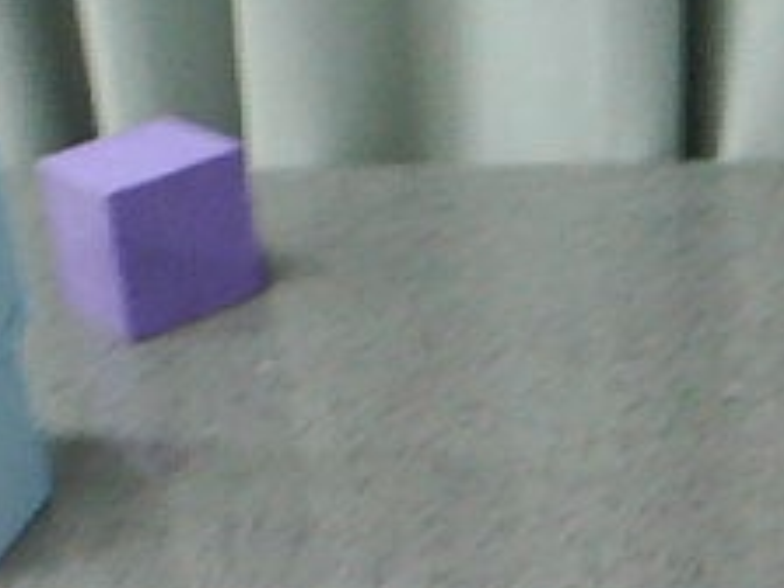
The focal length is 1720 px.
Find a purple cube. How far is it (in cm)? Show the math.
Position in the image: (145, 204)
Edge pixels: (133, 132), (174, 327)
Size in pixels = sqrt((174 - 133)^2 + (327 - 132)^2) = 199 px
True size ≈ 7.7 cm
Distance from the camera = focal length * true size / size in pixels = 1720 * 7.7 / 199 = 66.6 cm
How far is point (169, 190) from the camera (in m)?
0.63
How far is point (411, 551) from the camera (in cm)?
49.6
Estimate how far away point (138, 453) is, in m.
0.57
